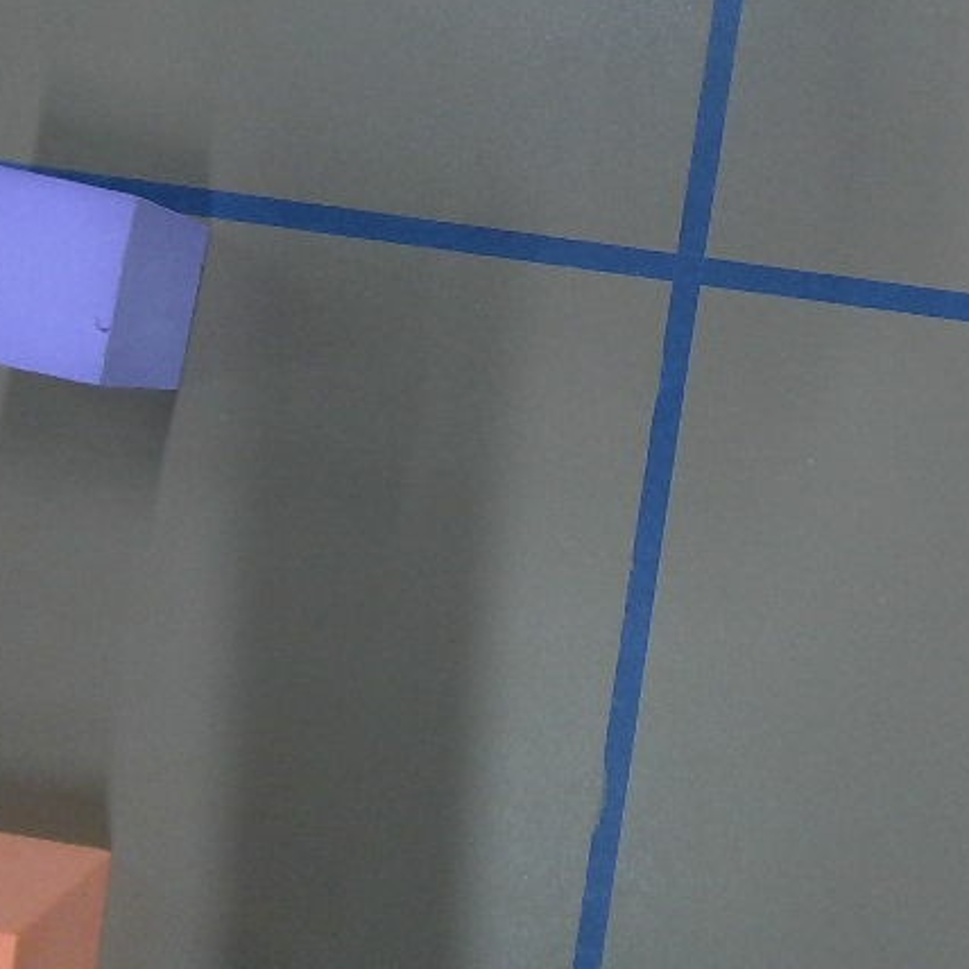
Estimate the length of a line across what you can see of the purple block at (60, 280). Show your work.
Physical span ≈ 5.9 cm
Edges: (42, 371), (80, 185)
Span in the image = √((80 − 42)² + (371 − 185)²) = 190 px
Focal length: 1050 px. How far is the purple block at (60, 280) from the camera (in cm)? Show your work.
Distance = focal length × physical span / span in the image = 1050 × 5.9 / 190 = 32.6 cm
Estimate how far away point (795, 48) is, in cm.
37.9
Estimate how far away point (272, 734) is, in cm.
38.2
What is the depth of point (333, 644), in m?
0.381
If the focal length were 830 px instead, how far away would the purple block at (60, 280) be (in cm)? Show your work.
Distance = focal length × physical span / span in the image = 830 × 5.9 / 190 = 25.8 cm
